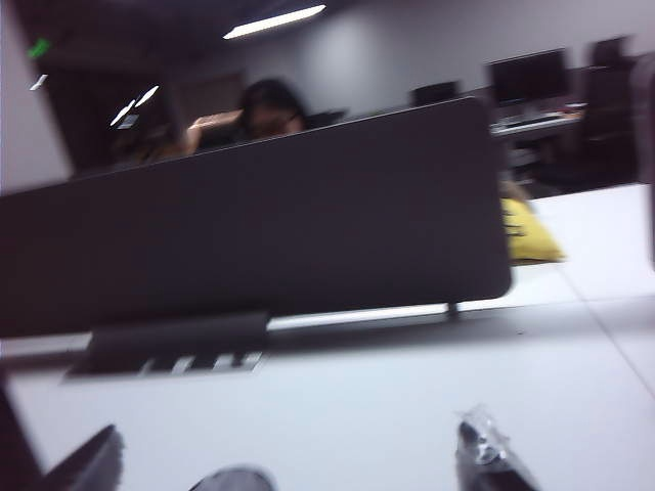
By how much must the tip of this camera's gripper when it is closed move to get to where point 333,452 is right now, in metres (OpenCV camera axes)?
(0.009, 0.193, 0.419)

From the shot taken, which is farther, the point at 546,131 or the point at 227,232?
the point at 546,131

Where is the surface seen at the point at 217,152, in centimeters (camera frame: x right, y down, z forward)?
(-18.9, -14.9, 76.2)

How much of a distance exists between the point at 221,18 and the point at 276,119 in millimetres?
3784

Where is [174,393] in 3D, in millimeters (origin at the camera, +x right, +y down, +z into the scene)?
(-239, 225, 703)

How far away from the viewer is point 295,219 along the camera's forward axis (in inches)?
30.31

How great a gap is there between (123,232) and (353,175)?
1.440 feet

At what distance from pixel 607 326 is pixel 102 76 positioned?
4.972m

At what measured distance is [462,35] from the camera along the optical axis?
3.751m

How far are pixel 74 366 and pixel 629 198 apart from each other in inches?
52.36

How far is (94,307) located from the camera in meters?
0.915

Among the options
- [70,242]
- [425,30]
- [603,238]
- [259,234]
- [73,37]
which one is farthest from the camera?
[73,37]

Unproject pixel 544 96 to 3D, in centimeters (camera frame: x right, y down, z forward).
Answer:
(154.6, -107.8, 341.8)

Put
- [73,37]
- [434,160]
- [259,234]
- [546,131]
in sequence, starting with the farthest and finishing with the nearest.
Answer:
1. [73,37]
2. [546,131]
3. [259,234]
4. [434,160]

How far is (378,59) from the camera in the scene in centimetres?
404.7

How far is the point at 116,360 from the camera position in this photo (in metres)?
0.859

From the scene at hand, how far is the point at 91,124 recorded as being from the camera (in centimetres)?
439.5

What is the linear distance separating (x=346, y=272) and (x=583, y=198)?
2.788 feet

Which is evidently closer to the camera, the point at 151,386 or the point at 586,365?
the point at 586,365

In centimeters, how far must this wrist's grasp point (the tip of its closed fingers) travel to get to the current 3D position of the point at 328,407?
52.9

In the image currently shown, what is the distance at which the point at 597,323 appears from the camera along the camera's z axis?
0.667 metres

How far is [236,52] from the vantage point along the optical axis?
179.87 inches

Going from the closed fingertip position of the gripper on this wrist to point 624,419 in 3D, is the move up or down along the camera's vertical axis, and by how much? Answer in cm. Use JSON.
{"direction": "down", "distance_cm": 14.4}

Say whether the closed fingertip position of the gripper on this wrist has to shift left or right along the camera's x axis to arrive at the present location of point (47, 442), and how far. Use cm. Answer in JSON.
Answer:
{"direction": "left", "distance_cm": 38.3}

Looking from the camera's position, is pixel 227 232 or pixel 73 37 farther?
pixel 73 37

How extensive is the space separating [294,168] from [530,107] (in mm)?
3259

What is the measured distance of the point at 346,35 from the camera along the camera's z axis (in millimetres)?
4093
